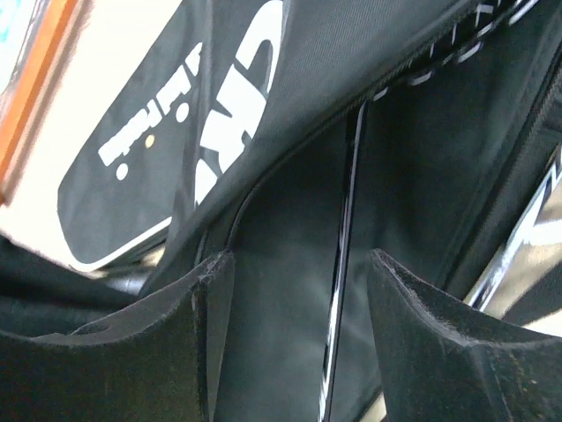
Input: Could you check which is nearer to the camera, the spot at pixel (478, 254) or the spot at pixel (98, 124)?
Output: the spot at pixel (478, 254)
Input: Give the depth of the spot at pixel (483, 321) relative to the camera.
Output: 0.075 m
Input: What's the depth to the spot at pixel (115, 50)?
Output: 0.346 m
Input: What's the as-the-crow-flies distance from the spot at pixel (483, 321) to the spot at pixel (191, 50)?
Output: 0.262 m
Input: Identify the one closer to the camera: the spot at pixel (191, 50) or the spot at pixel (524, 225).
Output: the spot at pixel (524, 225)
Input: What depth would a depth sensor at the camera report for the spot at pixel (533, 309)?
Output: 0.174 m
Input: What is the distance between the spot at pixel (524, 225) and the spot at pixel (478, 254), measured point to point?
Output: 0.024 m
